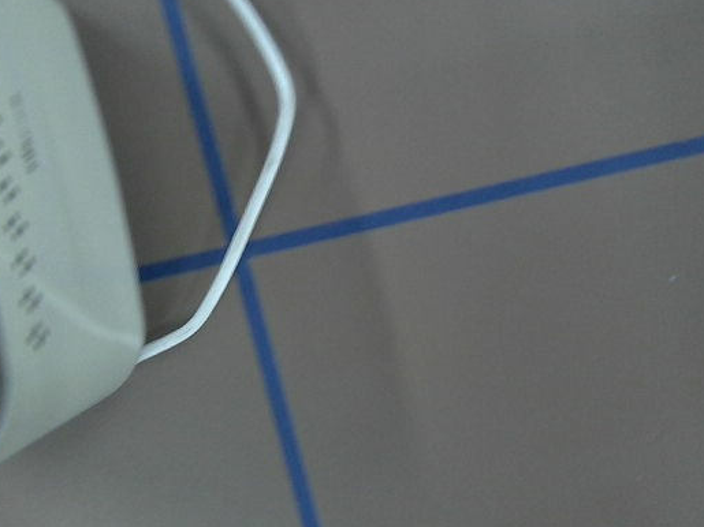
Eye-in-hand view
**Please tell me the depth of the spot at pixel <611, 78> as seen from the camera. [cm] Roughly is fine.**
37 centimeters

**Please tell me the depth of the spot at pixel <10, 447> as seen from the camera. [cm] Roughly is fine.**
21 centimeters

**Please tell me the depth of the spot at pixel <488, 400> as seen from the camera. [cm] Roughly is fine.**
37 centimeters

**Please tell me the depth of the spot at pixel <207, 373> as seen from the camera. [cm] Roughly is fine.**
37 centimeters

